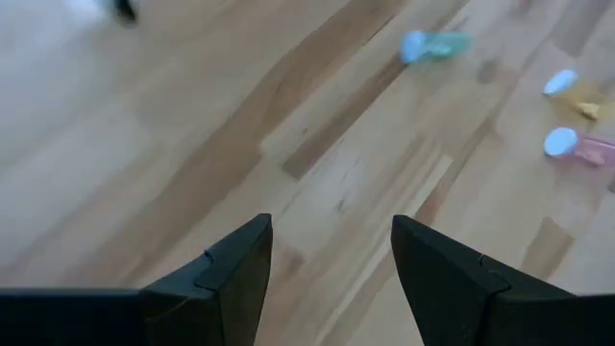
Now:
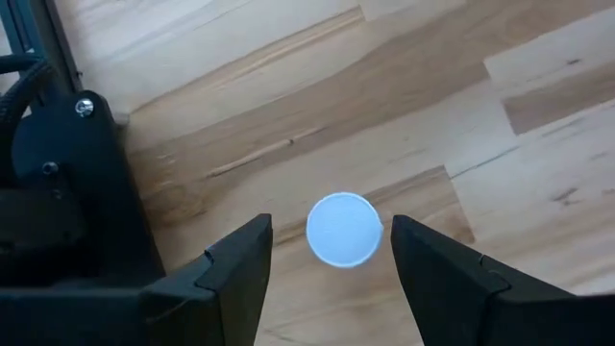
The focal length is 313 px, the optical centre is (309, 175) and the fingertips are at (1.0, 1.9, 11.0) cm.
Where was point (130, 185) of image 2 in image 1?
out of view
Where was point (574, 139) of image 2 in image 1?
[330, 169]
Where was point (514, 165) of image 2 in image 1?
[305, 199]
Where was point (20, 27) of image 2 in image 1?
out of view
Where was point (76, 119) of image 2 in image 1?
out of view
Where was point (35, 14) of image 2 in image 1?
out of view
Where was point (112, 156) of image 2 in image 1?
out of view
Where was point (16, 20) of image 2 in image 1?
out of view
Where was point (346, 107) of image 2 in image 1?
[176, 213]
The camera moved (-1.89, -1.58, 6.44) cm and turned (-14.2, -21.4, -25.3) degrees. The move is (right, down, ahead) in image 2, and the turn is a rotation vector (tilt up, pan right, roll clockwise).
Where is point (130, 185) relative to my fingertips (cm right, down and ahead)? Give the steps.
Match in image 1: out of view, so can't triangulate
Depth by eye: about 16.0 cm
Right of the camera: about -9.3 cm
Down from the camera: about 0.5 cm
Offset = (right, down, depth) - fingertips = (-9.3, 0.5, 16.0) - (1.0, 1.9, 11.0) = (-10.3, -1.4, 5.0) cm
Between the fingers? no
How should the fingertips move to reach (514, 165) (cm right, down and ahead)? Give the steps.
Match in image 1: (305, 199)
Lens distortion: small
Without the rotation = (305, 199) rotated by (14.2, 21.4, 25.3) degrees = (431, 144)
Disparity in x = 431 - 514 = -83 px
Pixels from centre = 431 - 309 = 122 px
Depth = (focal length * move right - pixels from centre * move ahead) / disparity = (313 * (-1.89) - 122 * 6.44) / (-83) = (-591.57 - 785.68) / (-83) = -1377.25 / (-83) = 16.6 cm
Right of the camera = (x - centre x) * depth / focal length = (514 - 309) * 16.6 / 313 = 10.9 cm
Down from the camera = (y - centre y) * depth / focal length = (165 - 175) * 16.6 / 313 = -0.5 cm
Offset = (right, down, depth) - fingertips = (10.9, -0.5, 16.6) - (1.0, 1.9, 11.0) = (9.9, -2.4, 5.6) cm
Between the fingers? no
